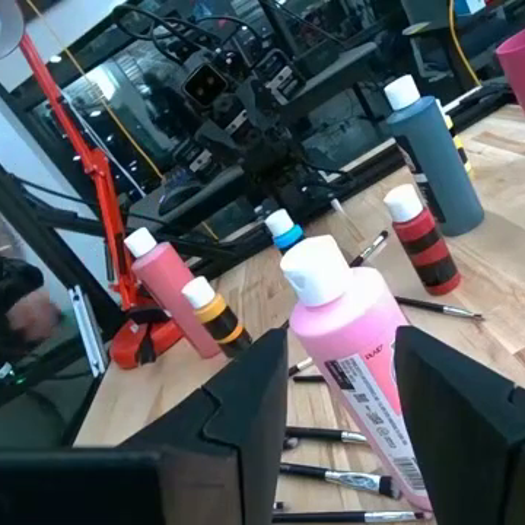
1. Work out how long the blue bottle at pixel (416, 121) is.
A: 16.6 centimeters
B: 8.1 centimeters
A: 16.6 centimeters
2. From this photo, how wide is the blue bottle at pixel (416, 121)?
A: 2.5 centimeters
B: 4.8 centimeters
B: 4.8 centimeters
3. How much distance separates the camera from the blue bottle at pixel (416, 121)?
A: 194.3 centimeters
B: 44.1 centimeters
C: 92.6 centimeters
B: 44.1 centimeters
